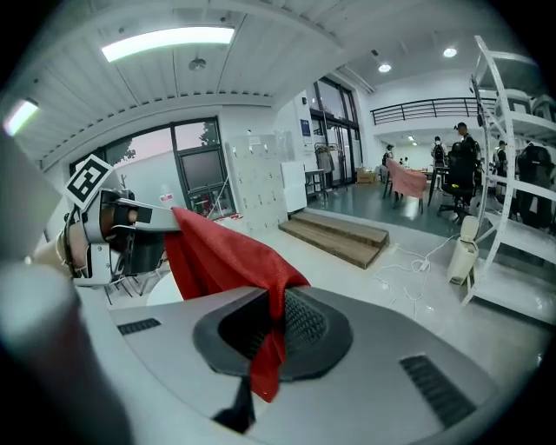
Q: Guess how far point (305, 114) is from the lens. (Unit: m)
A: It's roughly 2.862 m from the lens.
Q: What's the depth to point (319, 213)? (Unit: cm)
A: That's 242.3 cm.
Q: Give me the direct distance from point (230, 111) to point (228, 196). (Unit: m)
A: They're about 1.758 m apart.
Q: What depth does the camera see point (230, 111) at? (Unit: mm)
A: Roughly 2052 mm.
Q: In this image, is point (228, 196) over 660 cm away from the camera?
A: No.
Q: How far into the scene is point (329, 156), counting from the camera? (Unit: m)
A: Roughly 3.221 m.
